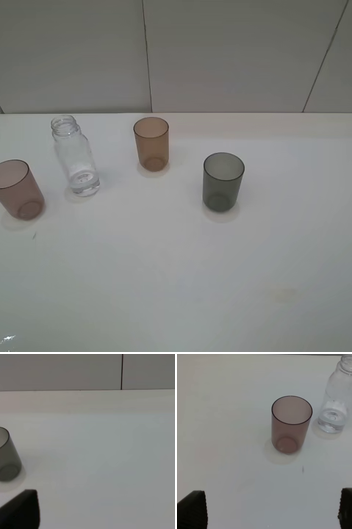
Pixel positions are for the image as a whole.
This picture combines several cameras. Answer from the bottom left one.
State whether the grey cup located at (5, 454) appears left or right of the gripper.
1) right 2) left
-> 2
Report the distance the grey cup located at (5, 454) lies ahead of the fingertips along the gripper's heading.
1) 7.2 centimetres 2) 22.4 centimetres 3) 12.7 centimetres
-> 2
